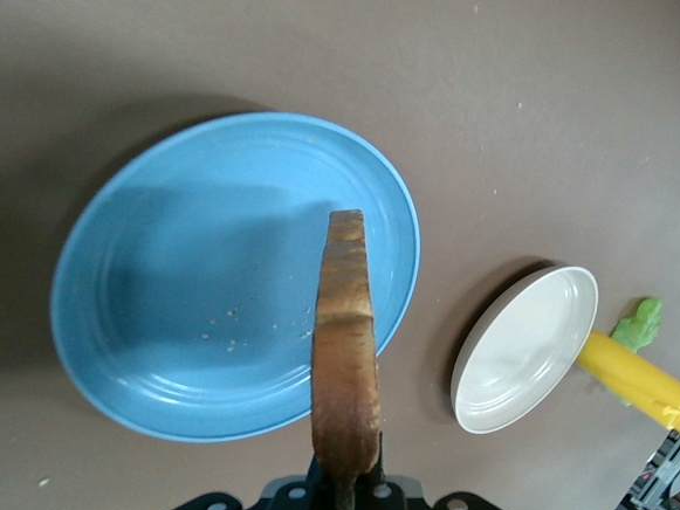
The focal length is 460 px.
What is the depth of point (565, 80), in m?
0.341
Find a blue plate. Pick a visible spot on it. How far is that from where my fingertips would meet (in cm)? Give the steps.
Where the fingertips would meet: pixel (349, 457), depth ≈ 16.4 cm
Blue plate: pixel (185, 285), depth ≈ 24.1 cm
Ahead = object depth - fingertip depth = 24.1 - 16.4 = 7.7 cm
Right of the fingertips ≈ -9.3 cm
Down from the fingertips ≈ -6.2 cm
Distance = √(ahead² + right² + down²) = √(7.7² + (-9.3)² + (-6.2)²) = 13.6 cm
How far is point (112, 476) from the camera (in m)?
0.284
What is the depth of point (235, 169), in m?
0.227
